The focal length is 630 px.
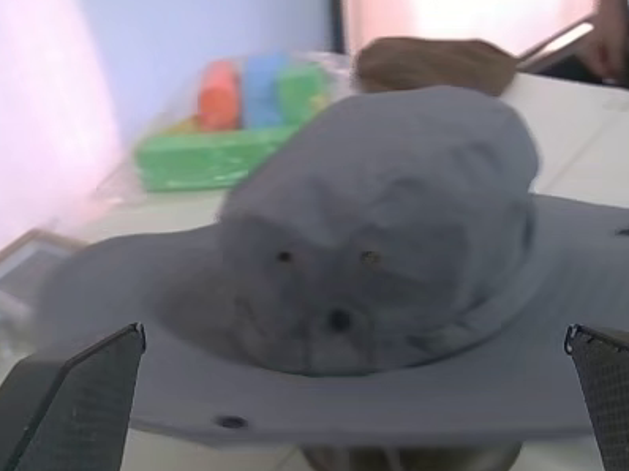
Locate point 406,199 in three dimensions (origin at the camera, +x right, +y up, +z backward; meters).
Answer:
(0.036, 0.014, -0.248)

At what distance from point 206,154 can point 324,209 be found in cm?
49.6

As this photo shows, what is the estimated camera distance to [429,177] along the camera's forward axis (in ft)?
0.821

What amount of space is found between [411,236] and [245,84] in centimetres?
55.0

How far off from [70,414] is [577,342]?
8.0cm

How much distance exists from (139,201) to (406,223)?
0.543 meters

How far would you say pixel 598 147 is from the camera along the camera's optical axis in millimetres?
729

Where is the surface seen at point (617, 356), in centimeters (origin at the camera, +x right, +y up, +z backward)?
(4.4, -1.8, -9.0)

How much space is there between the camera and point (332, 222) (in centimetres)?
24.9

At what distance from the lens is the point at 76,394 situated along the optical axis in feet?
0.242

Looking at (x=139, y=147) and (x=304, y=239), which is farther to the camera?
(x=139, y=147)

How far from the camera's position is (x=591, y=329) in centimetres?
9.9

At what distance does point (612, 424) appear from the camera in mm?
91

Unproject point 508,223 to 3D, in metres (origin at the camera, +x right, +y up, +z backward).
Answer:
(0.081, 0.005, -0.265)

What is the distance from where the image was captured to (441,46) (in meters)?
0.916

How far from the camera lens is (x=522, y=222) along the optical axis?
0.274 metres

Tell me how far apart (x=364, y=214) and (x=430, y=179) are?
0.098ft

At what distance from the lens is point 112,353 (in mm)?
87
